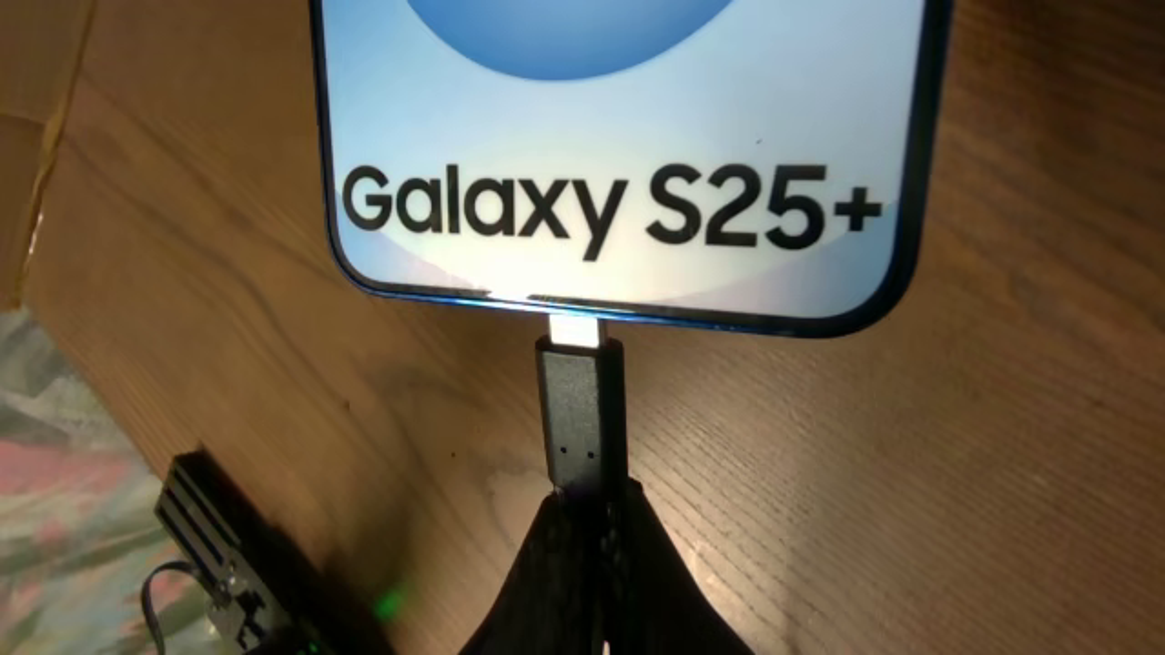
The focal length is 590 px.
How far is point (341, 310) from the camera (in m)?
0.405
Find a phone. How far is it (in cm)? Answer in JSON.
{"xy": [645, 161], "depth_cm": 6.4}
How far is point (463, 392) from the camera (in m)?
0.358
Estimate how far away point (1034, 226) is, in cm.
22.9
